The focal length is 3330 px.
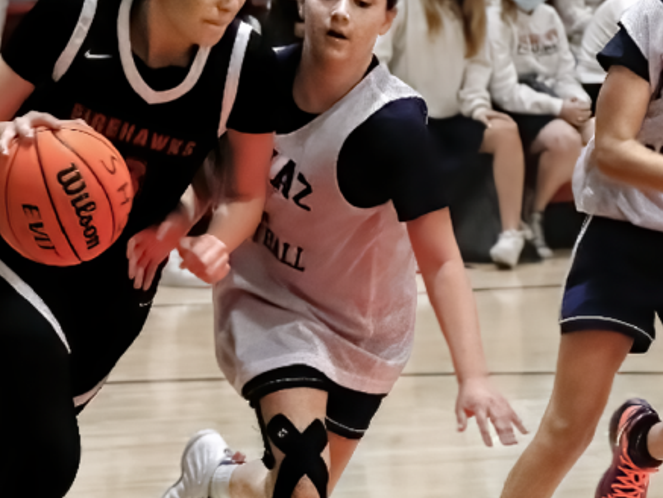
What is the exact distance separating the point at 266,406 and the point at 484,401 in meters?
0.45

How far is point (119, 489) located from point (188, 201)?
140 inches

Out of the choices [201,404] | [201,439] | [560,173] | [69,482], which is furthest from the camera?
[560,173]

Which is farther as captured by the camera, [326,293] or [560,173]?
[560,173]

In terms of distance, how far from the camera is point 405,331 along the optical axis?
20.0ft

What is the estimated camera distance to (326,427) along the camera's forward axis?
5930 millimetres

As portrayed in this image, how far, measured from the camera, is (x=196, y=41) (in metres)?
5.37

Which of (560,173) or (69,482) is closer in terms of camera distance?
(69,482)

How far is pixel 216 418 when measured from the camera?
10.8 m

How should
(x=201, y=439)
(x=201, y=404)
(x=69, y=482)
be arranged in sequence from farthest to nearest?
(x=201, y=404)
(x=201, y=439)
(x=69, y=482)

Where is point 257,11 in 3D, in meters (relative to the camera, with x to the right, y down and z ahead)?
(-0.42, -1.33, 18.74)

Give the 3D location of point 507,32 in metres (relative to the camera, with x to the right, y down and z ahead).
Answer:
(0.97, -1.19, 18.33)

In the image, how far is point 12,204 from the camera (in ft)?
16.6

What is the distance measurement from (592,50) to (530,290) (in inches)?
104

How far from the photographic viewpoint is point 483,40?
17593 mm

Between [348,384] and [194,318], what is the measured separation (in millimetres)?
9075

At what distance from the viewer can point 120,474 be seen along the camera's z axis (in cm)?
951

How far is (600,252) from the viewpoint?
22.2 ft

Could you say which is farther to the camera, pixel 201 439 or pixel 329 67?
pixel 201 439

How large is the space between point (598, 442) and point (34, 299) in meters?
5.39

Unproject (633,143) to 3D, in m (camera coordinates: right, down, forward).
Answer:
(0.58, -0.20, 6.38)

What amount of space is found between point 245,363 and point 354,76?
542 millimetres

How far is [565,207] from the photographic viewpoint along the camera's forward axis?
19.1 metres
